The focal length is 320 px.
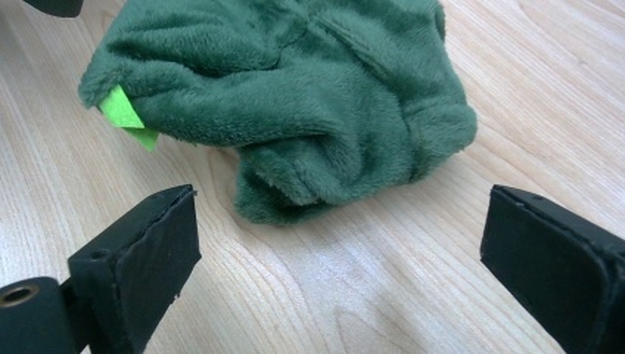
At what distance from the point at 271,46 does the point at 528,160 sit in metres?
0.14

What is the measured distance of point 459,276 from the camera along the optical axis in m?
0.14

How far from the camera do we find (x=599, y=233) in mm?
64

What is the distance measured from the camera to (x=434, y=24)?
0.444ft

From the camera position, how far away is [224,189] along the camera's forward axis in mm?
154

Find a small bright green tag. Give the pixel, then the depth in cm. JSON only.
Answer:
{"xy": [127, 117], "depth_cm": 11.3}

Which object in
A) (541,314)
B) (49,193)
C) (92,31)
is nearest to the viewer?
(541,314)

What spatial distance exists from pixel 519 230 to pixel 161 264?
8.4cm

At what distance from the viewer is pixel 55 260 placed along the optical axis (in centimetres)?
13.7

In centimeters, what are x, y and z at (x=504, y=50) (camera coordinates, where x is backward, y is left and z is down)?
(-20.1, -12.2, -8.0)

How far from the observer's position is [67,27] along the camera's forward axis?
0.652 ft

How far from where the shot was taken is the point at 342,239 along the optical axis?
0.476 ft

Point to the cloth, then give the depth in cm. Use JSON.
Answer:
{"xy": [295, 96], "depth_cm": 11.4}

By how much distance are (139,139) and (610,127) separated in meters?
0.24

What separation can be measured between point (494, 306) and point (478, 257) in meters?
0.02

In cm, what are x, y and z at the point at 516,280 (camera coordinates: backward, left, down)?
(-7.9, -5.1, 2.6)

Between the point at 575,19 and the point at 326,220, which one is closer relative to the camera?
the point at 326,220

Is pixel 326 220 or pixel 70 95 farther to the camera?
pixel 70 95

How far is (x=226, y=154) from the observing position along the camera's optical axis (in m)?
0.16
